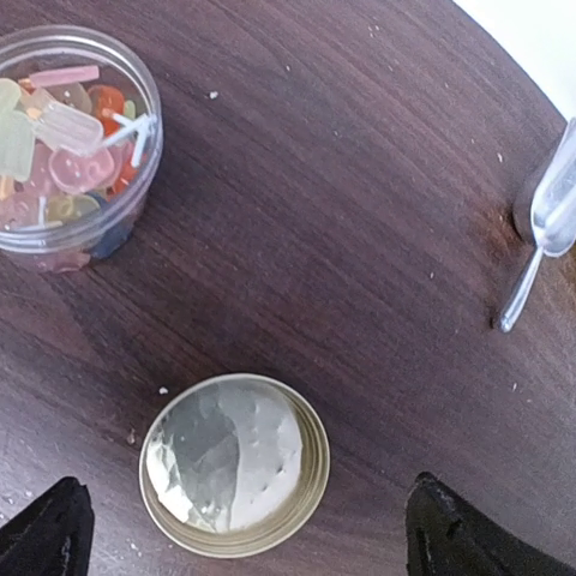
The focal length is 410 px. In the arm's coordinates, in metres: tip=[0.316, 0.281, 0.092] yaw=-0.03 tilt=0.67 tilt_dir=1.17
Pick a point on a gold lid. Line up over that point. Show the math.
Gold lid: at (233, 462)
Where the gripper would land: (196, 446)
Offset right in the image: about 0.016 m
Offset up in the image: about -0.009 m
Image right, in the arm's axes = (cos(yaw), sin(yaw)) = (cos(-0.03), sin(-0.03)) = (1.000, -0.030)
Image up, in the arm's axes = (-sin(yaw), cos(yaw)) = (0.030, 1.000)
Move = offset right * image right + offset up * image up = 0.016 * (1.000, -0.030) + (-0.009) * (0.030, 1.000) = (0.016, -0.009) m
Goal = tip + move = (0.316, 0.281) + (0.016, -0.009) = (0.332, 0.272) m
Distance to move = sqrt(0.016^2 + (-0.009)^2) = 0.018 m
Lined up before the move (within 0.02 m)? 0.018 < 0.02, so yes
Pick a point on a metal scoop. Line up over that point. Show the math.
Metal scoop: at (553, 203)
Where the gripper would land: (196, 446)
Offset right in the image: about 0.241 m
Offset up in the image: about 0.133 m
Image right, in the arm's axes = (cos(yaw), sin(yaw)) = (cos(-0.03), sin(-0.03)) = (1.000, -0.030)
Image up, in the arm's axes = (-sin(yaw), cos(yaw)) = (0.030, 1.000)
Move = offset right * image right + offset up * image up = 0.241 * (1.000, -0.030) + 0.133 * (0.030, 1.000) = (0.245, 0.126) m
Goal = tip + move = (0.316, 0.281) + (0.245, 0.126) = (0.561, 0.407) m
Distance to move = sqrt(0.245^2 + 0.126^2) = 0.276 m
Lined up before the move (within 0.02 m)? 0.276 >= 0.02, so no
